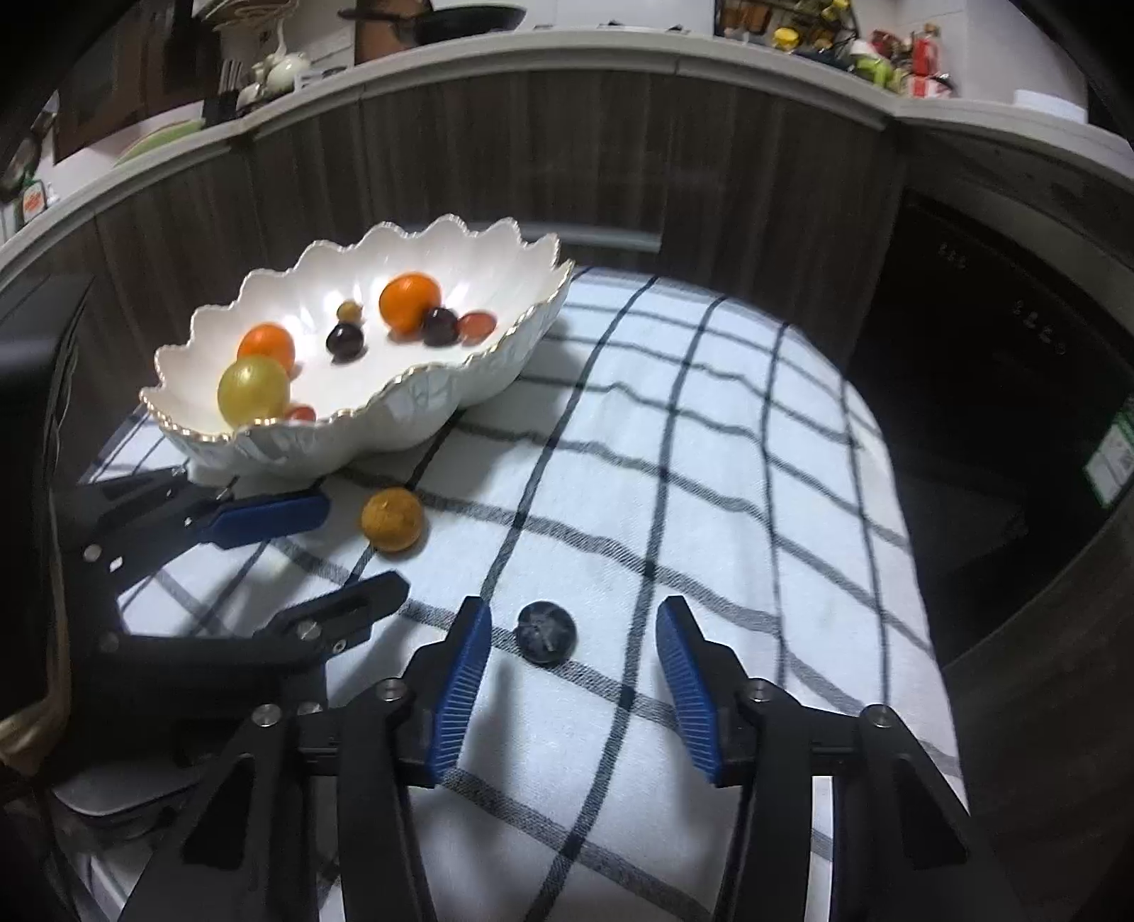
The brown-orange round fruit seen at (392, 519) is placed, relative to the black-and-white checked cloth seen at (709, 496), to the left in this shot.
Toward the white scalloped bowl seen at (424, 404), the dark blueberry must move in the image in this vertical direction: up.
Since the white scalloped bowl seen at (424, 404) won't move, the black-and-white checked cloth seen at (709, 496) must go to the left in the image to meet it.
